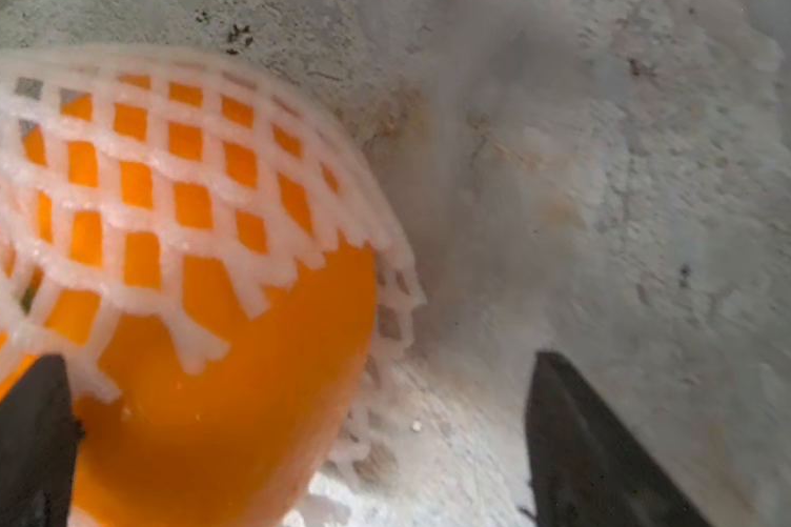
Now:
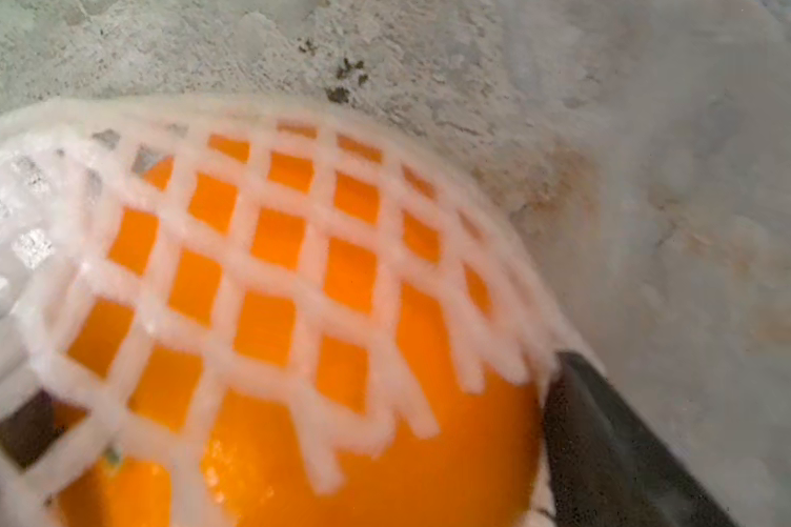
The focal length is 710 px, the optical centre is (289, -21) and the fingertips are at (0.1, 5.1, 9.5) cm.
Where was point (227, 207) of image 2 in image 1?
[142, 125]
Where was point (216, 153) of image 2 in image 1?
[124, 85]
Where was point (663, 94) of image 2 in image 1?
[477, 36]
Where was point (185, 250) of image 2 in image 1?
[120, 161]
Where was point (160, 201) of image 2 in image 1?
[88, 129]
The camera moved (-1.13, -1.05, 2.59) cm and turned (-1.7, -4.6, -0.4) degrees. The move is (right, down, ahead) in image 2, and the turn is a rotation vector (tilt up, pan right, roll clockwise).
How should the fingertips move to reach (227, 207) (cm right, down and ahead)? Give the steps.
Match in image 1: (142, 125)
Lens distortion: small
Without the rotation = (142, 125) rotated by (1.7, 4.6, 0.4) degrees = (200, 101)
Disparity in y = 101 − 207 = -106 px
Pixels from centre = 101 − (-21) = 122 px
Depth = (focal length × move down − pixels from centre × move ahead) ÷ disparity = (710 × (-1.05) − 122 × 2.59) ÷ (-106) = (-745.5 − 315.98) ÷ (-106) = -1061.48 ÷ (-106) = 10.0 cm
Right of the camera ≈ -0.9 cm
Down from the camera ≈ 3.0 cm
From the fingertips = (right, down, depth) − fingertips = (-0.9, 3.0, 10.0) − (0.1, 5.1, 9.5) = (-1.0, -2.1, 0.5) cm
Between the fingers? maybe
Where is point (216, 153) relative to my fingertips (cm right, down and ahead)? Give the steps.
Match in image 1: (124, 85)
Lens distortion: small
Without the rotation = (124, 85) rotated by (1.7, 4.6, 0.4) degrees = (183, 61)
Disparity in y = 61 − 153 = -92 px
Pixels from centre = 61 − (-21) = 82 px
Depth = (focal length × move down − pixels from centre × move ahead) ÷ disparity = (710 × (-1.05) − 82 × 2.59) ÷ (-92) = (-745.5 − 212.38) ÷ (-92) = -957.88 ÷ (-92) = 10.4 cm
Right of the camera ≈ -1.1 cm
Down from the camera ≈ 2.4 cm
From the fingertips = (right, down, depth) − fingertips = (-1.1, 2.4, 10.4) − (0.1, 5.1, 9.5) = (-1.2, -2.7, 0.9) cm
Between the fingers? no
